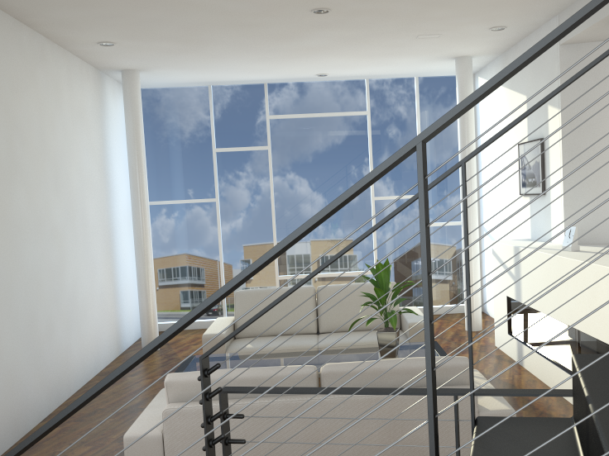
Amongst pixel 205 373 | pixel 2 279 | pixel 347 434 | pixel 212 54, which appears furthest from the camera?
pixel 212 54

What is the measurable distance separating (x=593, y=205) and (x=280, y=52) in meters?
2.65

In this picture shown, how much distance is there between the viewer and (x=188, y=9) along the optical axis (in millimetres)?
4442

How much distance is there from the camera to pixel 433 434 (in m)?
0.99

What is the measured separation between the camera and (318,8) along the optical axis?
4.52 metres

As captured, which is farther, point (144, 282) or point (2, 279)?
point (144, 282)

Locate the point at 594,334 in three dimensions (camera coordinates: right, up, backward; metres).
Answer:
(1.51, -0.56, -3.71)

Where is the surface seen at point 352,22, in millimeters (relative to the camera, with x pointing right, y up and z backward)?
(325, 1367, -4924)

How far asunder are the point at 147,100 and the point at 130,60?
4.76 ft

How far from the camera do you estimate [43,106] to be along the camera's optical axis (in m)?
4.89

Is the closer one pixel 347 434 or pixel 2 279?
pixel 347 434

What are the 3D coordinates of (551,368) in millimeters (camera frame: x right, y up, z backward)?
(1524, -870, -4418)

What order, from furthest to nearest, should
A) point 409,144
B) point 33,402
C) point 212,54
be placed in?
1. point 212,54
2. point 33,402
3. point 409,144

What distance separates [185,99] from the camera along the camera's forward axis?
7.36m

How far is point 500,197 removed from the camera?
6549mm

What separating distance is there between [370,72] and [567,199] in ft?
8.66

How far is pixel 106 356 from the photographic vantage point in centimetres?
593

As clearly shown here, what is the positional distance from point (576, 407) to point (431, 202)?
5.79 m

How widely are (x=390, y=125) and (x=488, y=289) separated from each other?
1.91 meters

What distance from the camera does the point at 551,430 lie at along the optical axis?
5.66 ft

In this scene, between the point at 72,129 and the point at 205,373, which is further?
the point at 72,129

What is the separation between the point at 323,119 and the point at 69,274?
10.5ft

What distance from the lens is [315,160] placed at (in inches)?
291
